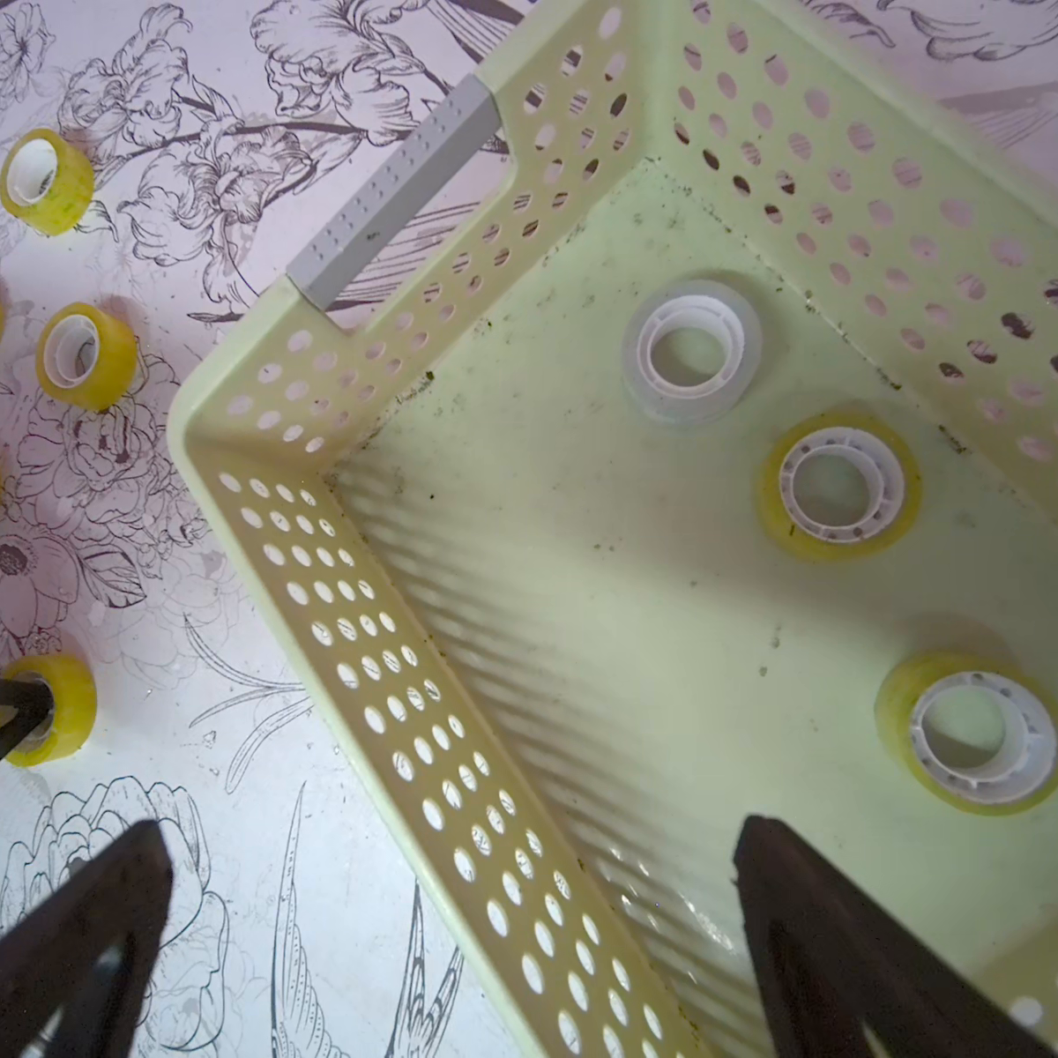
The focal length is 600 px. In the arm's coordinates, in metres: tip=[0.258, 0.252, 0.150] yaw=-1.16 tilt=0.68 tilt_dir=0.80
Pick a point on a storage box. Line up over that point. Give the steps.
Storage box: at (320, 569)
Going straight down, the gripper lands at: (566, 723)
Gap right in the image: about -0.082 m
Gap up in the image: about 0.053 m
Image right, in the arm's axes = (cos(yaw), sin(yaw)) = (cos(-1.16), sin(-1.16)) = (0.399, -0.917)
Image up, in the arm's axes = (-sin(yaw), cos(yaw)) = (0.917, 0.399)
Move = gap right * image right + gap up * image up = -0.082 * (0.399, -0.917) + 0.053 * (0.917, 0.399) = (0.016, 0.096) m
New position = tip + move = (0.258, 0.252) + (0.016, 0.096) = (0.274, 0.348) m
Distance to move = sqrt(0.016^2 + 0.096^2) = 0.097 m
Lined up before moving (within 0.02 m)? 0.097 >= 0.02, so no
